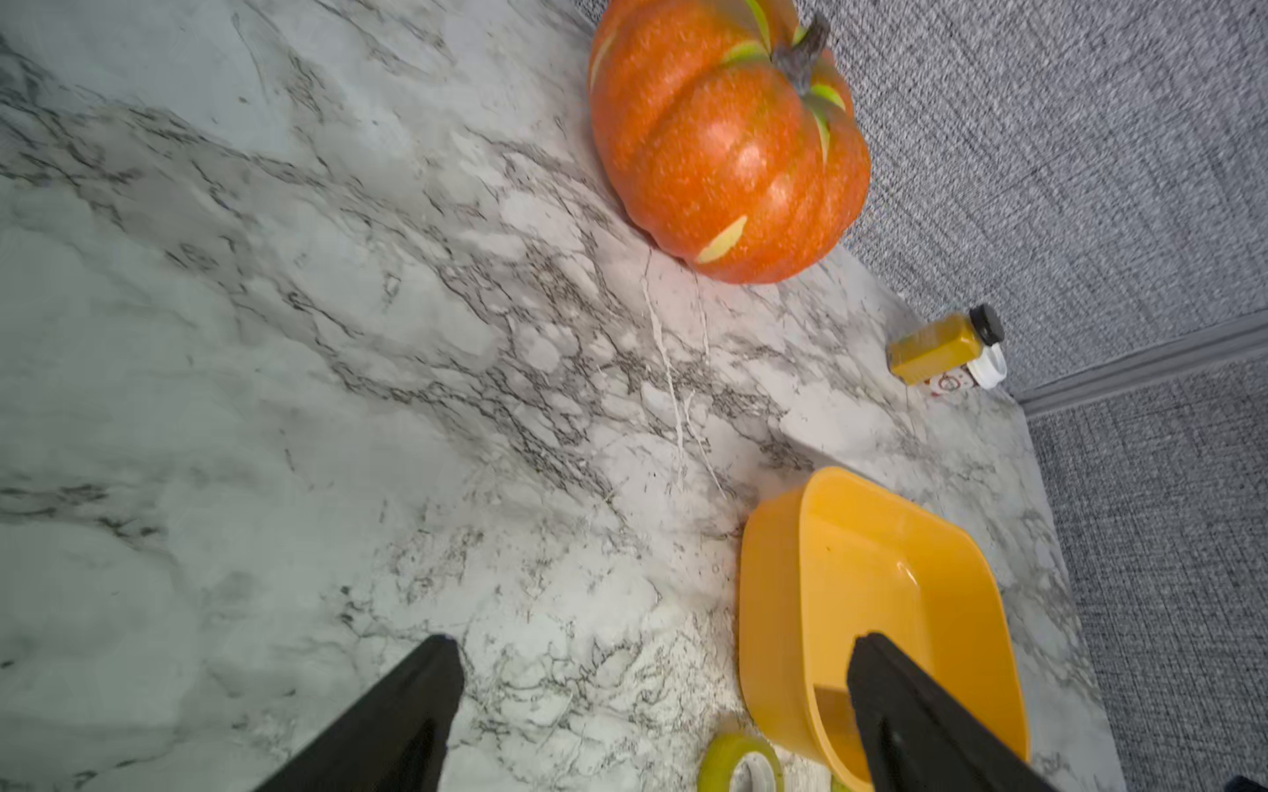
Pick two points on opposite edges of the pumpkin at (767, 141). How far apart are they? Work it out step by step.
Physical size ~ 18.6 cm
Edges: (595, 141), (864, 141)
Size in the image = 864 - 595 = 269 px
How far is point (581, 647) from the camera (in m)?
0.221
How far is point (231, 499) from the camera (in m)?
0.167
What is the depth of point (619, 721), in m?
0.220
